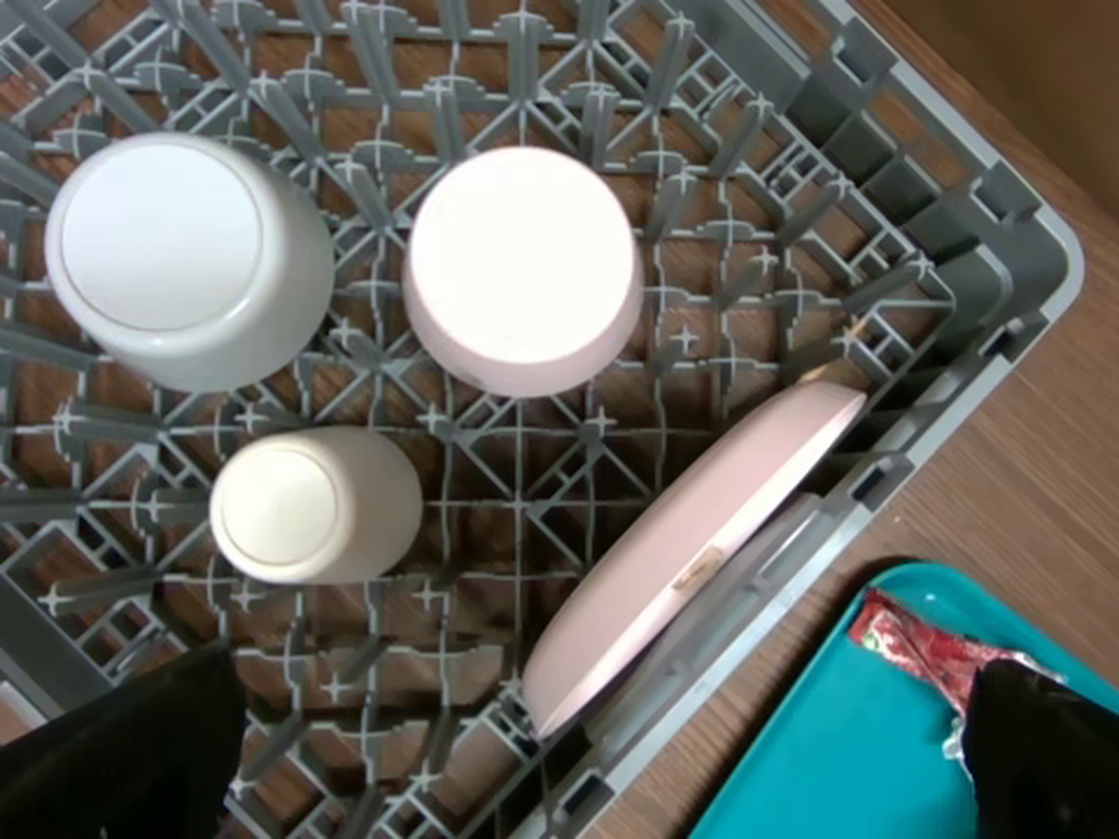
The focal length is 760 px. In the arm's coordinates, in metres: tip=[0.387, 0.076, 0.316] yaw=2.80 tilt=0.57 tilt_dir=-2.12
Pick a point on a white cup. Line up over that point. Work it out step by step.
White cup: pixel (189, 241)
Spot straight below the gripper: (529, 542)
Gap right in the picture ≈ -0.146 m
Gap up in the picture ≈ 0.128 m
Picture right, in the arm's axes = (cos(yaw), sin(yaw)) = (cos(2.80), sin(2.80)) = (-0.942, 0.335)
Picture up, in the arm's axes = (-sin(yaw), cos(yaw)) = (-0.335, -0.942)
Move = gap right · picture right + gap up · picture up = -0.146 · (-0.942, 0.335) + 0.128 · (-0.335, -0.942) = (0.095, -0.169) m
Goal = tip + move = (0.387, 0.076) + (0.095, -0.169) = (0.482, -0.093) m
Distance to move = √(0.095² + (-0.169)²) = 0.194 m
Lined up before the move (within 0.02 m)? 0.194 ≥ 0.02, so no
